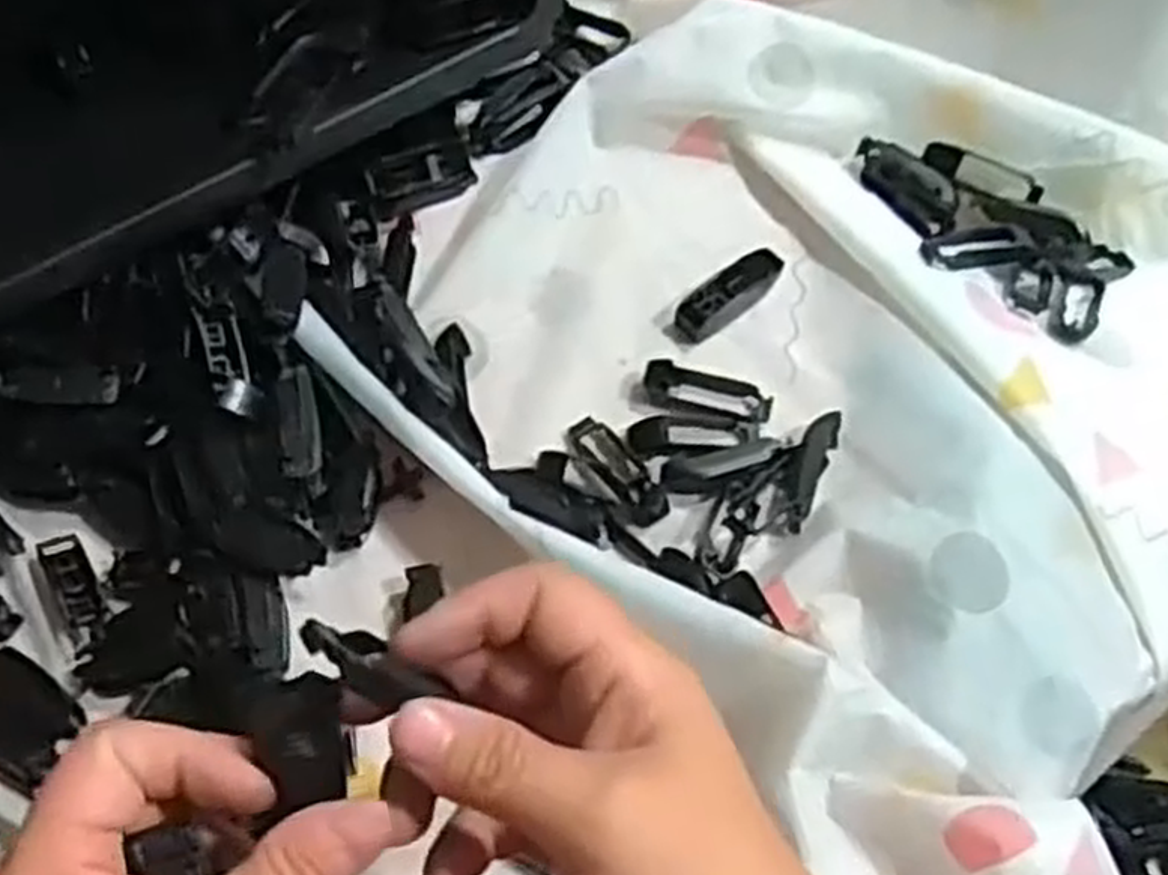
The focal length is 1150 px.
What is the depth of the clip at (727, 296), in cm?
52.3
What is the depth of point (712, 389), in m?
0.501
